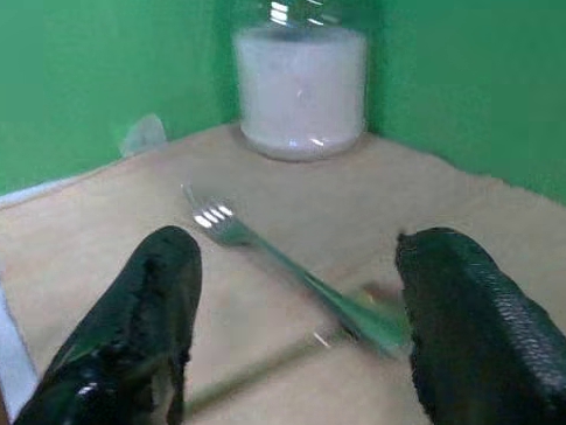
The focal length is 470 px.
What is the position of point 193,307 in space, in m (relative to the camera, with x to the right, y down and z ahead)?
(-0.018, 0.019, 0.093)

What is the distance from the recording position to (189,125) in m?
0.439

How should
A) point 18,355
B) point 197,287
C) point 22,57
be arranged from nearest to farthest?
1. point 197,287
2. point 18,355
3. point 22,57

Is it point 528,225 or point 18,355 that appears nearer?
point 18,355

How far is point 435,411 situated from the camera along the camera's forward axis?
3.12 inches

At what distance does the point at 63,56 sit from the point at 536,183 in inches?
14.33

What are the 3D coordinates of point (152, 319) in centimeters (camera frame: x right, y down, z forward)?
(-1.9, 1.6, 6.8)

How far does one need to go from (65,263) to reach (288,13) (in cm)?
23.4

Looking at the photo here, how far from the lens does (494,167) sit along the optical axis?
35.0 cm

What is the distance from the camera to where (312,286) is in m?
0.271

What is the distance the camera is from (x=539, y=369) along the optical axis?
0.059 meters

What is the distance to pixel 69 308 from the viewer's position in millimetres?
274

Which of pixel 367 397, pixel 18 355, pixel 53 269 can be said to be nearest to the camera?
pixel 367 397

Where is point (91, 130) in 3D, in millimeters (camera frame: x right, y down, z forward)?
(-165, -71, 398)

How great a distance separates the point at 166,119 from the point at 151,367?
38.7cm

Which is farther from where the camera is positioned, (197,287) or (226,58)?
(226,58)

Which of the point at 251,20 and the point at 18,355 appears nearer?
the point at 18,355

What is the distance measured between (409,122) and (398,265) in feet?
1.058

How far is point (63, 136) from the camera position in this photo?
390 millimetres

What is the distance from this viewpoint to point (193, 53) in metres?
0.411

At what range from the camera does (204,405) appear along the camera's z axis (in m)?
0.214

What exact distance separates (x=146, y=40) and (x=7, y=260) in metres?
0.205

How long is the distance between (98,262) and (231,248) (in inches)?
3.48
